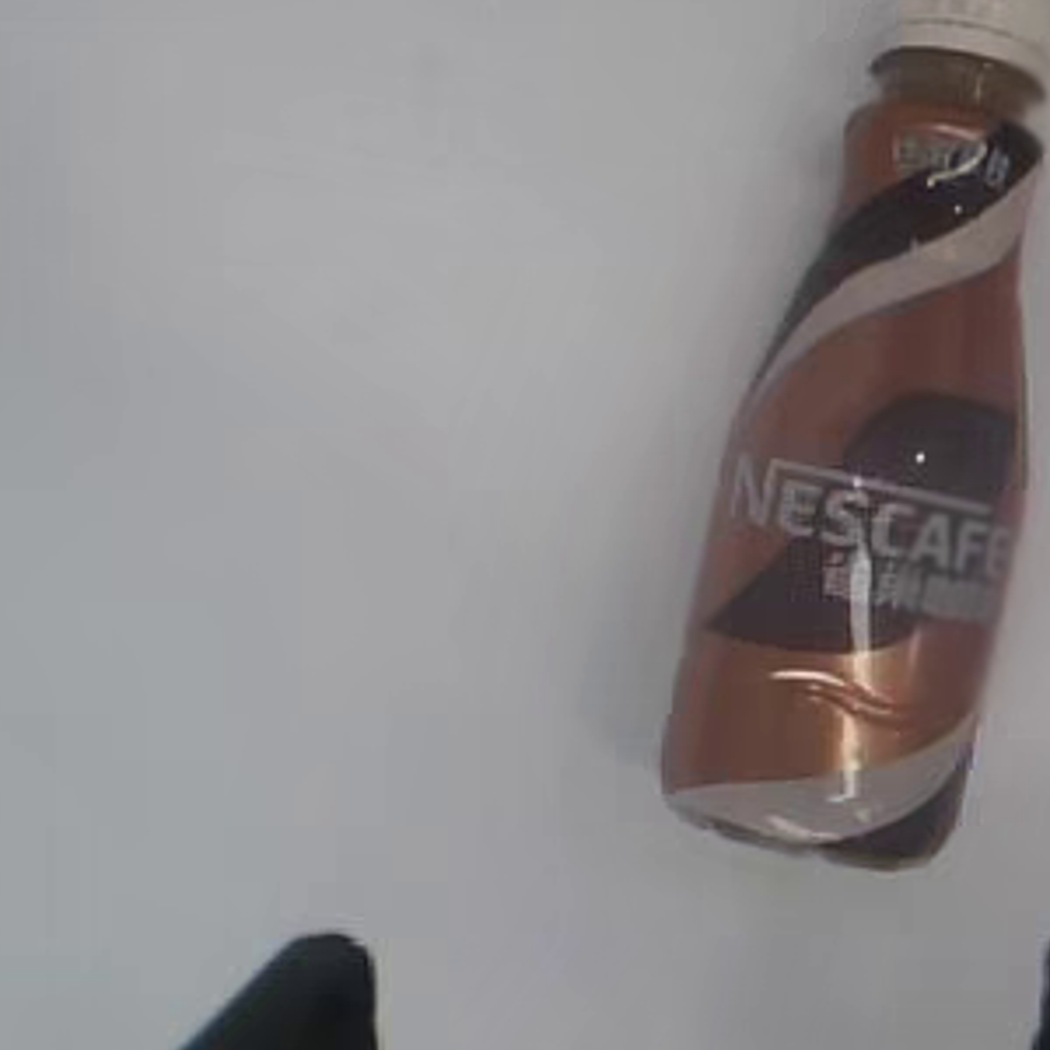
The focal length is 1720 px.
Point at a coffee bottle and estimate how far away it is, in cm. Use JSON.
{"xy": [869, 516], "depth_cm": 30.2}
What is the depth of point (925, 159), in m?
0.310
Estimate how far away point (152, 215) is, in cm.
35.0
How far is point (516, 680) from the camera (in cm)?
35.9
